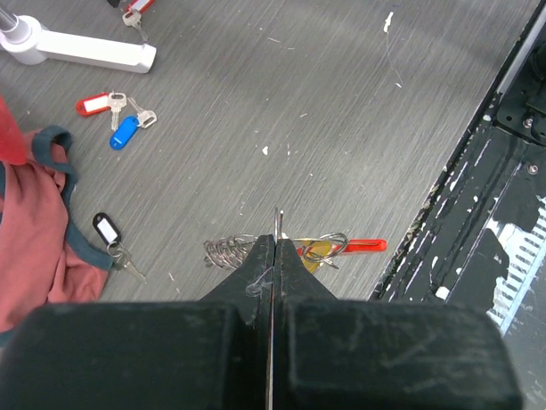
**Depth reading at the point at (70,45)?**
45.0 centimeters

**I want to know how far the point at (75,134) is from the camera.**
44.6 centimeters

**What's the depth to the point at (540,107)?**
39.4 centimeters

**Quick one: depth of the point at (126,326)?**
3.3 centimeters

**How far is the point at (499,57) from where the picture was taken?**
42.4 centimeters

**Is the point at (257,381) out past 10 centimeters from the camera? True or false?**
false

